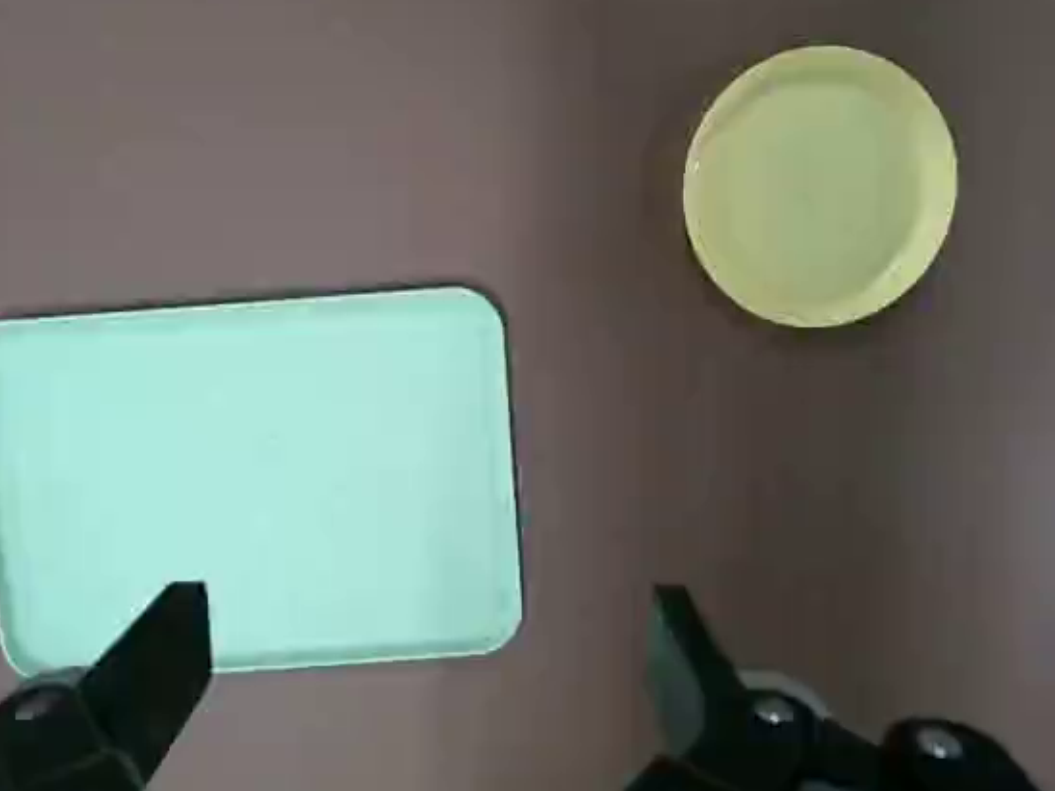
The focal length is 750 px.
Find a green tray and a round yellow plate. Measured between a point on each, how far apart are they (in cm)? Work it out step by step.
Green tray: at (301, 453), depth ≈ 53.2 cm
Round yellow plate: at (823, 160), depth ≈ 51.2 cm
Difference in the image plane ≈ 41.7 cm
Depth difference = 53.2 − 51.2 = 2.0 cm
Total distance = √(difference in the image plane² + depth difference²) = √(41.7² + 2.0²) = 41.7 cm
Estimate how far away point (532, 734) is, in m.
0.56
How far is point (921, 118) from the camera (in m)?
0.50
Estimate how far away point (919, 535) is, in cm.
54.5
